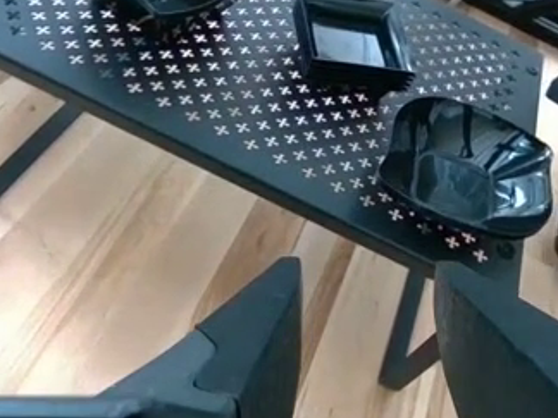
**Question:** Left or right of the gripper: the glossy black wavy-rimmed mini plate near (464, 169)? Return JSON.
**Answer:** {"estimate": "right"}

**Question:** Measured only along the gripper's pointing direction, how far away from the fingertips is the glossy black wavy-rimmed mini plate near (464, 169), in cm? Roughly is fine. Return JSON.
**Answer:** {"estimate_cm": 19}

